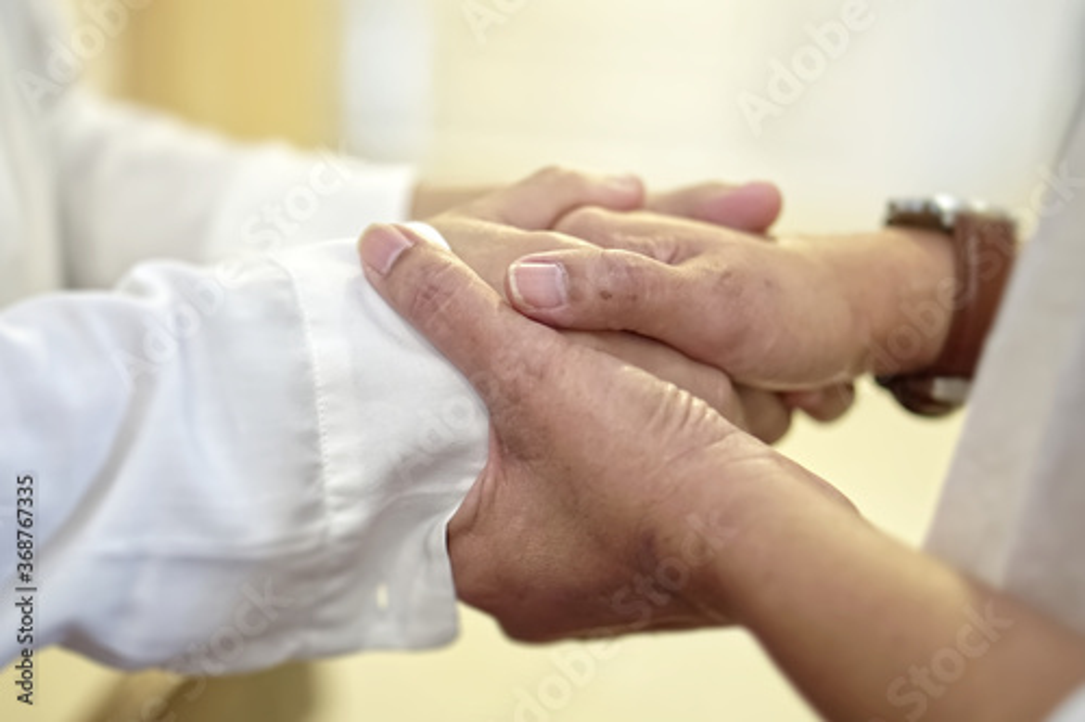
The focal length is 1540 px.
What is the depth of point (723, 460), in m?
0.343
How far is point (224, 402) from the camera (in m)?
0.368
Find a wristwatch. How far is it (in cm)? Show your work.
Location: (968, 298)
Endpoints: (940, 415), (973, 202)
Span in the image = √((973 - 940)² + (415 - 202)²) = 216 px
Physical span ≈ 6.5 cm
Distance = focal length · physical span / span in the image = 1540 · 6.5 / 216 = 46.3 cm
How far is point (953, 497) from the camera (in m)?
0.398
